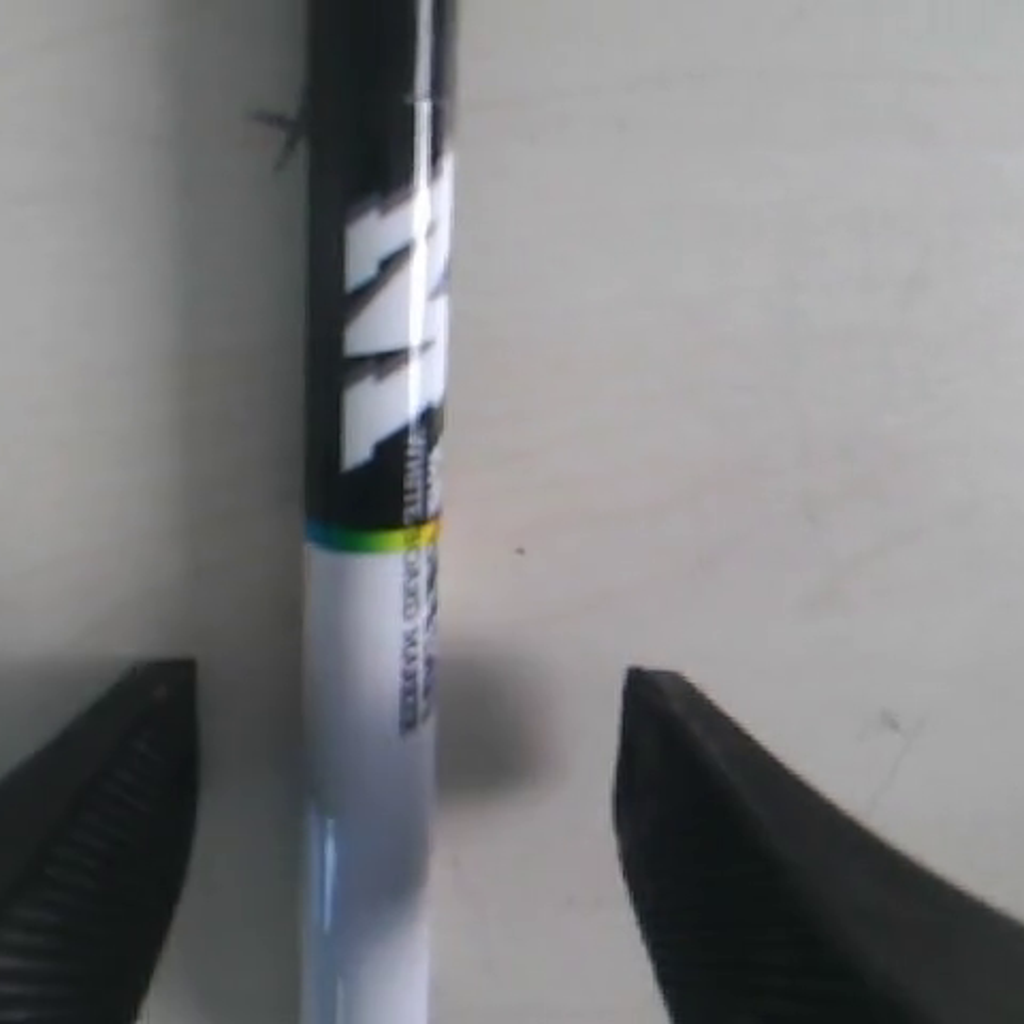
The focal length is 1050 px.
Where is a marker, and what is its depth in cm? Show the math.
Location: (378, 116)
Opposite edges: (306, 511), (438, 512)
Span in pixels = sqrt((438 - 306)^2 + (512 - 511)^2) = 132 px
True span ≈ 1.3 cm
Distance from the camera = focal length * true span / span in pixels = 1050 * 1.3 / 132 = 10.3 cm
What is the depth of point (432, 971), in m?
0.133
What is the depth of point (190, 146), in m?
0.106
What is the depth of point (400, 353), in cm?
9.9
